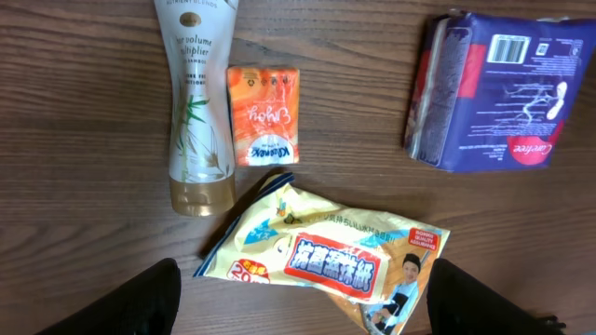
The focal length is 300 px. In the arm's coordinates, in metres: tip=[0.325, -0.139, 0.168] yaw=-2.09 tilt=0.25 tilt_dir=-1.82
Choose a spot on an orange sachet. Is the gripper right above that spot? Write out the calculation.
Orange sachet: at (264, 87)
Going straight down, the gripper lands at: (250, 139)
Error right in the picture ≈ 0.012 m
Error up in the picture ≈ 0.038 m
Picture right, in the arm's axes = (cos(yaw), sin(yaw)) = (cos(-2.09), sin(-2.09)) = (-0.496, -0.868)
Picture up, in the arm's axes = (-sin(yaw), cos(yaw)) = (0.868, -0.496)
Move = error right × picture right + error up × picture up = 0.012 × (-0.496, -0.868) + 0.038 × (0.868, -0.496) = (0.027, -0.029) m
Goal = tip + move = (0.325, -0.139) + (0.027, -0.029) = (0.352, -0.168) m
Length of the move = √(0.027² + (-0.029)²) = 0.040 m
Lined up (within 0.02 m)? 0.040 ≥ 0.02, so no
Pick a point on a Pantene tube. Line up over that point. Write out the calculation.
Pantene tube: at (196, 20)
Going straight down, the gripper lands at: (250, 139)
Error right in the picture ≈ -0.029 m
Error up in the picture ≈ 0.080 m
Picture right, in the arm's axes = (cos(yaw), sin(yaw)) = (cos(-2.09), sin(-2.09)) = (-0.496, -0.868)
Picture up, in the arm's axes = (-sin(yaw), cos(yaw)) = (0.868, -0.496)
Move = error right × picture right + error up × picture up = -0.029 × (-0.496, -0.868) + 0.080 × (0.868, -0.496) = (0.084, -0.015) m
Goal = tip + move = (0.325, -0.139) + (0.084, -0.015) = (0.409, -0.154) m
Length of the move = √(0.084² + (-0.015)²) = 0.085 m
Already lined up (within 0.02 m)? 0.085 ≥ 0.02, so no
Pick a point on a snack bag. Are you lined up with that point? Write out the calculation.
Snack bag: at (303, 241)
Going straight down, the gripper lands at: (250, 139)
Error right in the picture ≈ 0.042 m
Error up in the picture ≈ -0.096 m
Picture right, in the arm's axes = (cos(yaw), sin(yaw)) = (cos(-2.09), sin(-2.09)) = (-0.496, -0.868)
Picture up, in the arm's axes = (-sin(yaw), cos(yaw)) = (0.868, -0.496)
Move = error right × picture right + error up × picture up = 0.042 × (-0.496, -0.868) + (-0.096) × (0.868, -0.496) = (-0.104, 0.011) m
Goal = tip + move = (0.325, -0.139) + (-0.104, 0.011) = (0.221, -0.128) m
Length of the move = √((-0.104)² + 0.011²) = 0.105 m
Lined up (within 0.02 m)? 0.105 ≥ 0.02, so no
